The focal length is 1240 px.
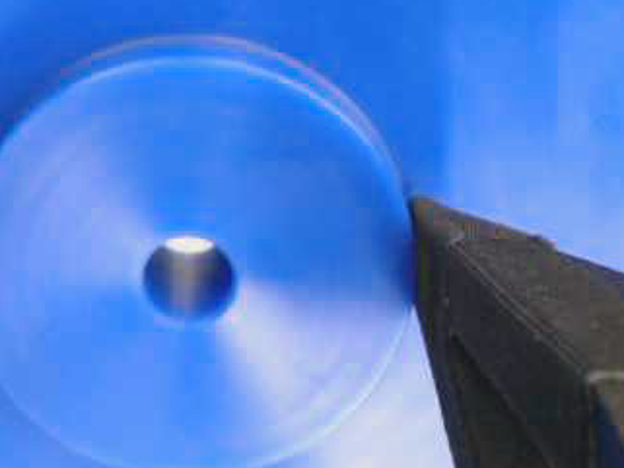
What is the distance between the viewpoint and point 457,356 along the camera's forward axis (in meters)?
0.14

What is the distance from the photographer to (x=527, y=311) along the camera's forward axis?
11.7cm

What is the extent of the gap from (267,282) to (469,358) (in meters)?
0.04

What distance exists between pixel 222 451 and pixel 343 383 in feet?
0.06

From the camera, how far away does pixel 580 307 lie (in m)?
0.12

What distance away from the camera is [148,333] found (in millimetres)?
166

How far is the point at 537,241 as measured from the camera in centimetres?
14.0

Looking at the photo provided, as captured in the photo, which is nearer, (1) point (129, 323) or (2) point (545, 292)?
(2) point (545, 292)

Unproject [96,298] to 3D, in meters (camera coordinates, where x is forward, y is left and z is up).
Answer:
(0.163, 0.029, -0.009)

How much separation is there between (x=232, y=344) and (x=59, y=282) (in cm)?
2.5

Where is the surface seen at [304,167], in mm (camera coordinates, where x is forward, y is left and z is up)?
(160, 1, 9)

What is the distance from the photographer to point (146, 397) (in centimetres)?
16.9

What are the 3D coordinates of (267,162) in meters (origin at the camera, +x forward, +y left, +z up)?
(0.160, 0.006, 0.009)

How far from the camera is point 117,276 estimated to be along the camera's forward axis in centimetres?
16.3

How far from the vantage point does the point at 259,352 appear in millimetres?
168

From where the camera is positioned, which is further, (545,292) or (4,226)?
(4,226)

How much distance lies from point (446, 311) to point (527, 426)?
1.13 inches

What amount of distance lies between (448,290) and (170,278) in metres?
0.04

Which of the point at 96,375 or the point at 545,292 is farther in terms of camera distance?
the point at 96,375

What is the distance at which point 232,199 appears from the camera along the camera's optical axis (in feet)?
0.53
